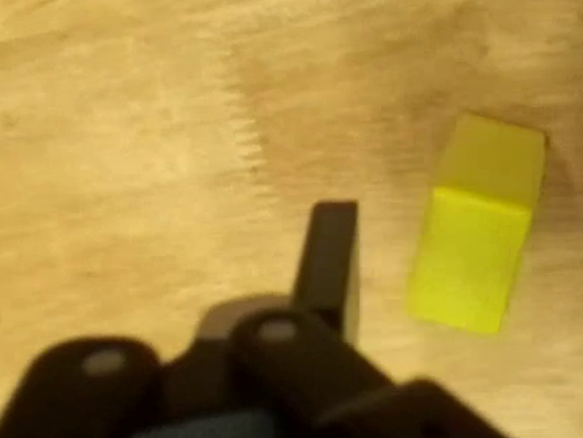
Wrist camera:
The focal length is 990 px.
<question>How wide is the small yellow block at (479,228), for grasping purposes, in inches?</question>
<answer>Around 0.7in across.</answer>
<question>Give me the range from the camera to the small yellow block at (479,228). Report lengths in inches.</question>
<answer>Its depth is about 7.0in.</answer>
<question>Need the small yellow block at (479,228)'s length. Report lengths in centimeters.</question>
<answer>Estimated 4.2cm.</answer>
